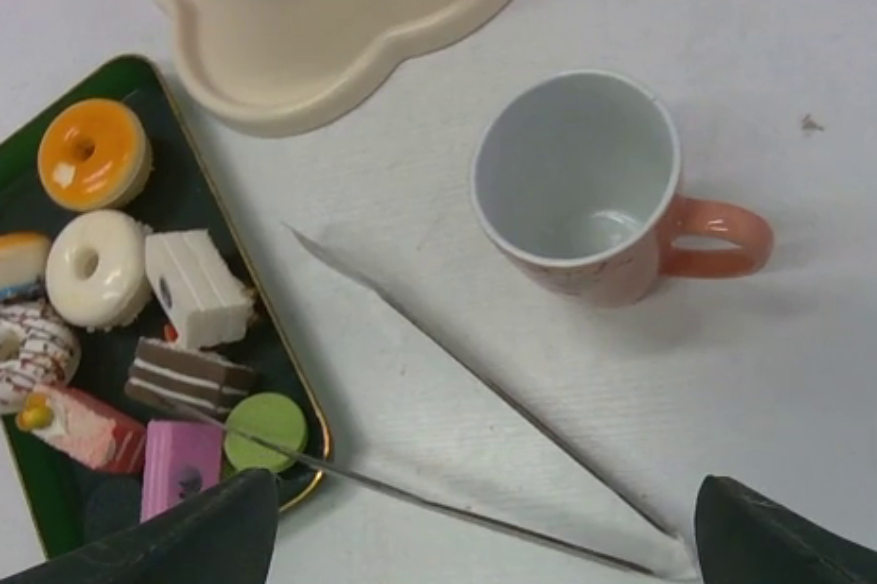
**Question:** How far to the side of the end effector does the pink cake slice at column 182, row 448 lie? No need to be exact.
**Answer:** Close to 16 cm to the left.

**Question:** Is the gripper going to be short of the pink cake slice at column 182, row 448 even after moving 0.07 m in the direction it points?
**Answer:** Yes

